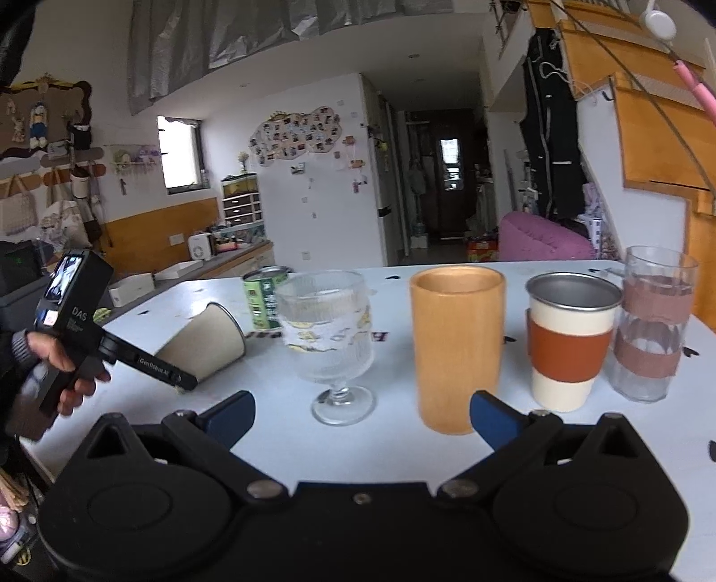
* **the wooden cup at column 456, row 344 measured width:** 6.2 cm.
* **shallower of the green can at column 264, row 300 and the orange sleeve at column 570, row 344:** The orange sleeve.
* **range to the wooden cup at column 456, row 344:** 20.3 cm.
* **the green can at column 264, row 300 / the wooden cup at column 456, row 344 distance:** 32.0 cm.
